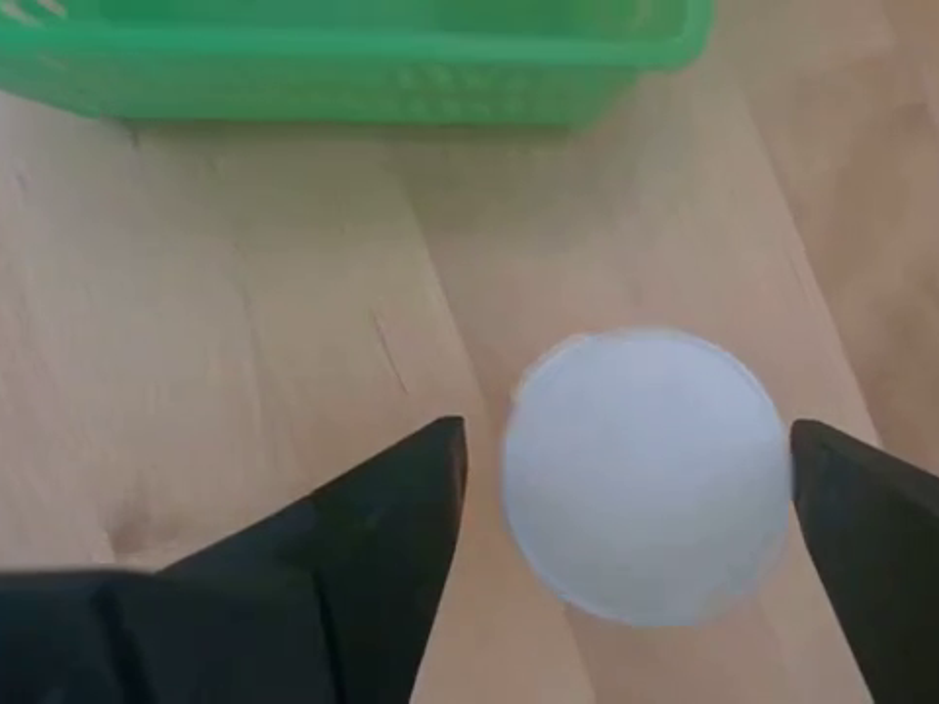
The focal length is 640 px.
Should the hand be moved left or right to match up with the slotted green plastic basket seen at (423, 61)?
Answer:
Left.
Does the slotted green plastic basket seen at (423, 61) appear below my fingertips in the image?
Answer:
No.
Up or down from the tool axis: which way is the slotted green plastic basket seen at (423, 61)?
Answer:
Up.
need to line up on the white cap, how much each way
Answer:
Right 0.1 cm, up 1.0 cm.
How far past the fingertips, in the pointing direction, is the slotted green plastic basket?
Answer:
2.2 cm.
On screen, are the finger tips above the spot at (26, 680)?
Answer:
Yes.
